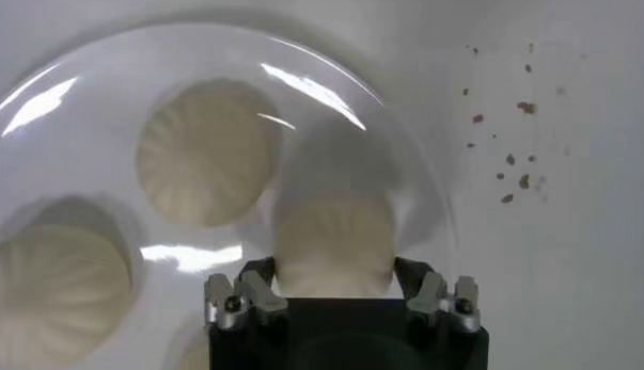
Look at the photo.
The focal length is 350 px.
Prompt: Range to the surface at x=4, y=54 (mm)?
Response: approximately 220 mm

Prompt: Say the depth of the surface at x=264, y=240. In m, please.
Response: approximately 0.240 m

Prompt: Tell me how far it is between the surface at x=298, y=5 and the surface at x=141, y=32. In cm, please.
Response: approximately 10.4 cm

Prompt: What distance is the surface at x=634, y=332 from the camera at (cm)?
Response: approximately 28.3 cm

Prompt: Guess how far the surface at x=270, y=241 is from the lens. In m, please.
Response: approximately 0.241 m

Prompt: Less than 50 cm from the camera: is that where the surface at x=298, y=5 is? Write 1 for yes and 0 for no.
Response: 1

